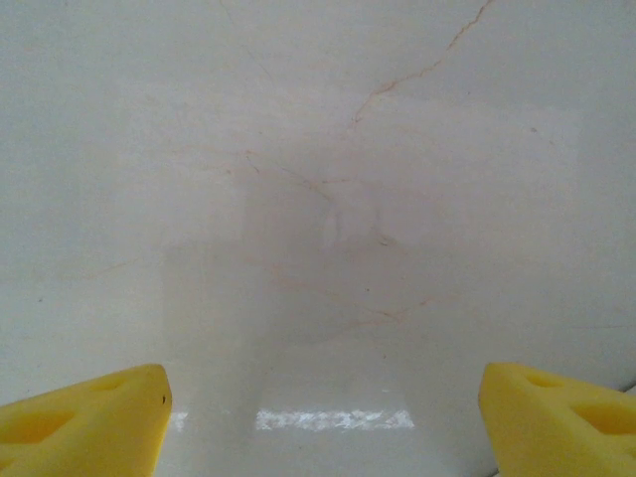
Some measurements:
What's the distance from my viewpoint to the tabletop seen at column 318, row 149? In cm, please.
12 cm.

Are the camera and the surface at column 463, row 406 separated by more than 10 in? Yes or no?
No.

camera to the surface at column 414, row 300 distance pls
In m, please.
0.13 m.

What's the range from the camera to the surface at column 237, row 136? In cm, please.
12 cm.

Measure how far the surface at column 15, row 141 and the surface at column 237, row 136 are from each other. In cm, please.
6 cm.

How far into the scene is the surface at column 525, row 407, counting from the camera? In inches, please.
3 in.

